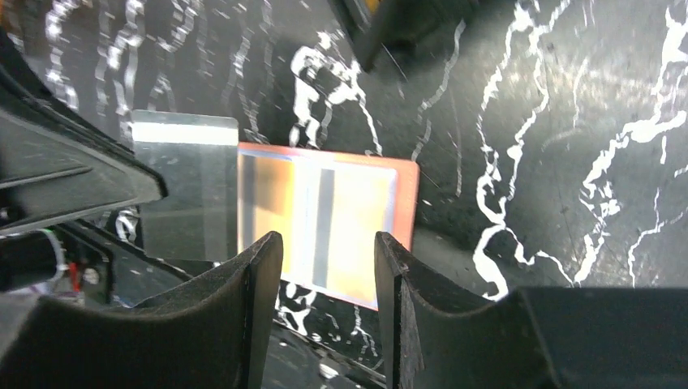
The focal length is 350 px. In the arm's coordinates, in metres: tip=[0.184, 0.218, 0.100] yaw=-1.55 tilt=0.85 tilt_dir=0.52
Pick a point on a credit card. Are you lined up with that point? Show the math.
Credit card: pixel (185, 186)
Spot straight below the gripper: (395, 206)
Error right in the picture: about -0.090 m
Error up in the picture: about 0.018 m
Picture right, in the arm's axes = (cos(yaw), sin(yaw)) = (cos(-1.55), sin(-1.55)) = (0.021, -1.000)
Picture up, in the arm's axes = (-sin(yaw), cos(yaw)) = (1.000, 0.021)
Move = error right * picture right + error up * picture up = -0.090 * (0.021, -1.000) + 0.018 * (1.000, 0.021) = (0.016, 0.090) m
Target = tip + move = (0.184, 0.218) + (0.016, 0.090) = (0.200, 0.308) m
Length of the move = sqrt(0.016^2 + 0.090^2) = 0.091 m
Lined up (within 0.02 m)? 0.091 >= 0.02, so no
